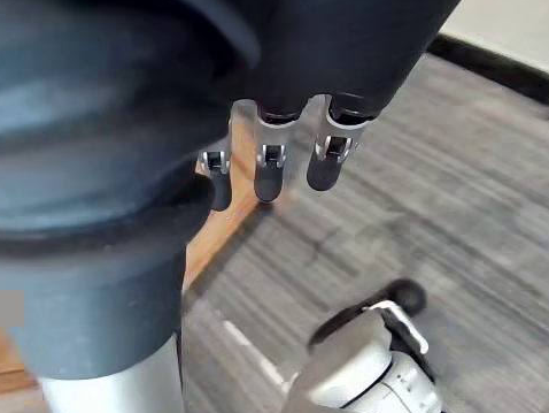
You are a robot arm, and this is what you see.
[request] does the camera sit more than 9 cm from the surface at [26, 241]
[reply] Nope
[request] Tell me the distance from the viewpoint to the surface at [161, 48]. Use cm.
[reply] 4.8
[request] Could you estimate how far the surface at [97, 24] is from the camera? Use cm.
[reply] 4.1
[request] how much further is the surface at [322, 43] than the surface at [1, 142] from the cam
Use cm.
[reply] 3.2
[request] The surface at [331, 161] or the surface at [224, 107], which one's closer?
[reply] surface at [224, 107]
[request] How far off is the surface at [97, 24] from the surface at [1, 142]? Use cm.
[reply] 2.0
[request] Can you estimate how far the surface at [161, 48] is from the surface at [224, 107]? Use cm.
[reply] 1.9
